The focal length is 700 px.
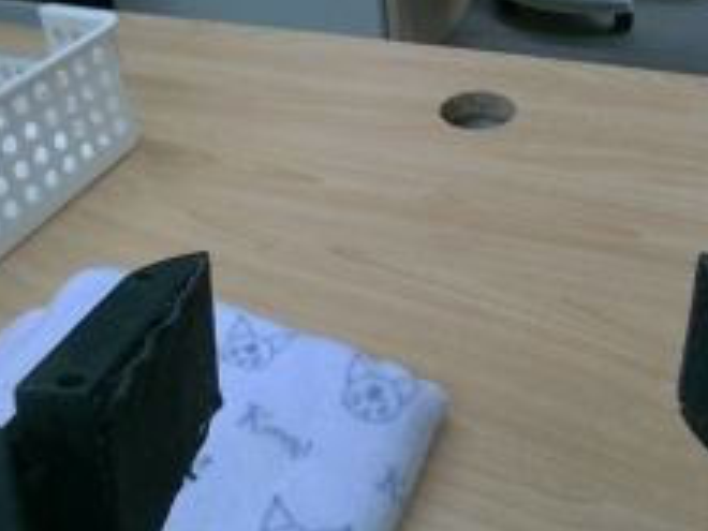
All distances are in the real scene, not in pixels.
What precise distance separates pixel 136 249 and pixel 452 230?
16.5 cm

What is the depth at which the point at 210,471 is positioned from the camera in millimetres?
233

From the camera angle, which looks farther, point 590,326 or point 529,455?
point 590,326

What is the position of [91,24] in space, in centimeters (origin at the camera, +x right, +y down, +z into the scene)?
(-15.2, -14.1, 41.1)

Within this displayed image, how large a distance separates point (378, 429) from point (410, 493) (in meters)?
0.025

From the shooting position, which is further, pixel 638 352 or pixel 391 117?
pixel 391 117

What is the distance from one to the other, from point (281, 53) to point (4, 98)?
0.240 m

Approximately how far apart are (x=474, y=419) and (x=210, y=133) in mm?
274

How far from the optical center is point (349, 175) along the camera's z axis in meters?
0.405

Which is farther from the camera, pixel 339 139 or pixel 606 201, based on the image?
pixel 339 139

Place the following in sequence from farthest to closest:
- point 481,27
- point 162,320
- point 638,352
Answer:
point 481,27
point 638,352
point 162,320

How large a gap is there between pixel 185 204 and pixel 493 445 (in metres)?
0.226

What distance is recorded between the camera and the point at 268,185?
405mm

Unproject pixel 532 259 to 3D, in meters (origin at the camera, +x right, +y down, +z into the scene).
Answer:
(0.087, -0.003, 0.336)

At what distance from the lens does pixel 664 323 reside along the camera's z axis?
29.7 centimetres

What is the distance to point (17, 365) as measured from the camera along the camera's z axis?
27.7cm

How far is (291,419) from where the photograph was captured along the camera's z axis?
0.804 ft

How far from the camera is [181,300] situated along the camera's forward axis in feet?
0.288

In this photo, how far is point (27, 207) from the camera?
0.382m

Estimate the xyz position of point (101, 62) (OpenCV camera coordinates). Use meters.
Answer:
(-0.143, -0.115, 0.401)

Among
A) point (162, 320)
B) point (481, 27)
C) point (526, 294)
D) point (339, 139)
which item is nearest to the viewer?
point (162, 320)

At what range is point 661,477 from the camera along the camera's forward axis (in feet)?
0.798

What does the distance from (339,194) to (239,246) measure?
6.4 centimetres
